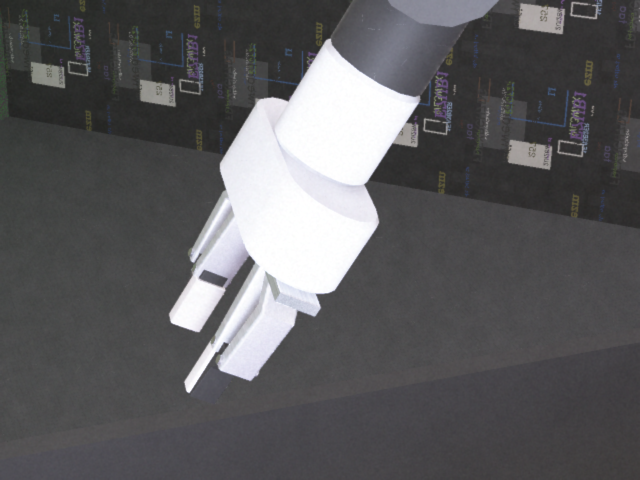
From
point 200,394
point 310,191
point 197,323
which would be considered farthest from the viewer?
point 197,323

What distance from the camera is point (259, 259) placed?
2.150ft

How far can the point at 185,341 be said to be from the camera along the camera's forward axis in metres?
3.108

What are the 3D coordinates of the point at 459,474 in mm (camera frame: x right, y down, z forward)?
(104, 174, 1085)

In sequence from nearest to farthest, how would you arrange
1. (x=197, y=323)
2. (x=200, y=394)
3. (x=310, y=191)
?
(x=310, y=191), (x=200, y=394), (x=197, y=323)

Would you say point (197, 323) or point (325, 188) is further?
point (197, 323)

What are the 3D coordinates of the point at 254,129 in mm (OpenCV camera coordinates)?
(-31, -53, 699)

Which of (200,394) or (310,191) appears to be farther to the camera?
(200,394)

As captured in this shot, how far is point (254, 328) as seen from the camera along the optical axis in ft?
2.186

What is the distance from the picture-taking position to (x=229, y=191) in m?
0.699

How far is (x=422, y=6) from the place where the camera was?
0.625 m

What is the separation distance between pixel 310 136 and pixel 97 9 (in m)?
3.483

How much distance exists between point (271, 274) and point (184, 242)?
2909mm

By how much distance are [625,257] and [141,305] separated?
1.168 meters

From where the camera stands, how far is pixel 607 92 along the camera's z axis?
11.680 ft

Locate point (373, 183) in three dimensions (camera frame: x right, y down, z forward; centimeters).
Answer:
(14.3, -15.1, 389.9)

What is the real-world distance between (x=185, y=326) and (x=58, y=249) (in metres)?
2.803

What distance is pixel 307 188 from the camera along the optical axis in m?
0.648

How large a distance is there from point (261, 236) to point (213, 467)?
0.384 metres

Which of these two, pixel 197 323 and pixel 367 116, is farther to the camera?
pixel 197 323

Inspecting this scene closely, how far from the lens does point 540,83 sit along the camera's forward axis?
3.618m

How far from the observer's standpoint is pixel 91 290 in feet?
10.868

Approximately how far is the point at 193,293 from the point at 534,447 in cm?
44.1
